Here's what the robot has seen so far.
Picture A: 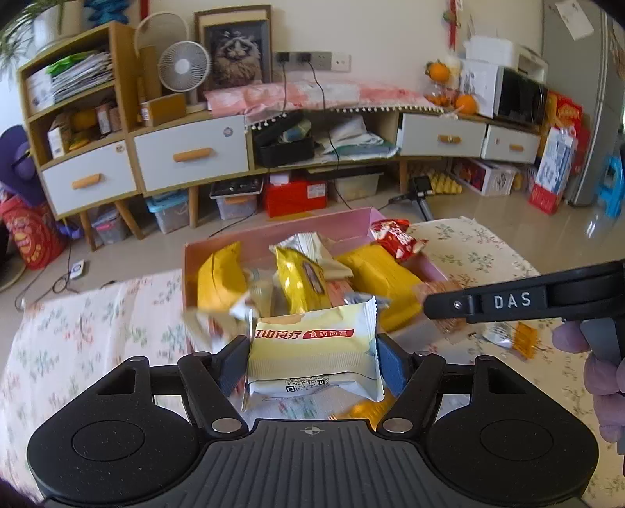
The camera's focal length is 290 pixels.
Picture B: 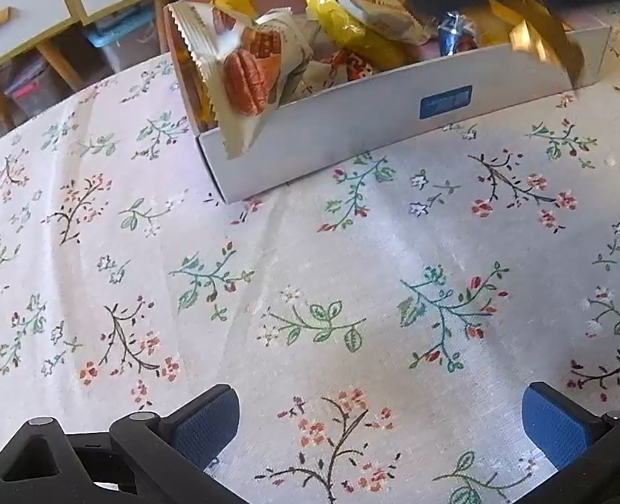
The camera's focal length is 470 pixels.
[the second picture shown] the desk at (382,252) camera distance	20 centimetres
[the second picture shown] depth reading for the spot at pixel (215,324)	20 centimetres
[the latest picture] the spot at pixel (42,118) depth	35 centimetres
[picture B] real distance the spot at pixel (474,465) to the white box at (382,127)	16 centimetres
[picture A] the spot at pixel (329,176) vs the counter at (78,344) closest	The counter at (78,344)
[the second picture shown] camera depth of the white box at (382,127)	23 centimetres
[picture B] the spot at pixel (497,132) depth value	24 centimetres
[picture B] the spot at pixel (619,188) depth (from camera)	20 centimetres
